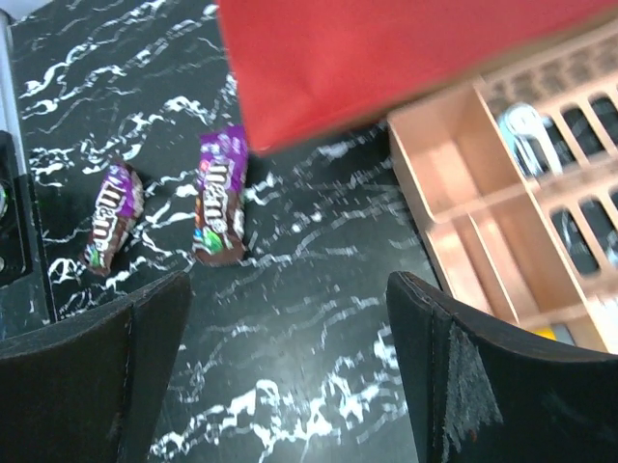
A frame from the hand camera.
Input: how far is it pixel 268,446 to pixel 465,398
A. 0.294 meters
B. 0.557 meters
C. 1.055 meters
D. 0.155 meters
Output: A. 0.294 meters
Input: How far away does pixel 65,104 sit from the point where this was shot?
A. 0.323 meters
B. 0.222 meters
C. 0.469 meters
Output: C. 0.469 meters
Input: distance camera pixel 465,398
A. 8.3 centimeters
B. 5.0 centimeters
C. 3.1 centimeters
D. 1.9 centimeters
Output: A. 8.3 centimeters
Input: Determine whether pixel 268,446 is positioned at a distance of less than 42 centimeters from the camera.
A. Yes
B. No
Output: A. Yes
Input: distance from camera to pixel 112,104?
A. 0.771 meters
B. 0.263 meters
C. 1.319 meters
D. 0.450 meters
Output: D. 0.450 meters
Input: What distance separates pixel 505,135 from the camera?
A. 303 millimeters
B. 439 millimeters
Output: A. 303 millimeters
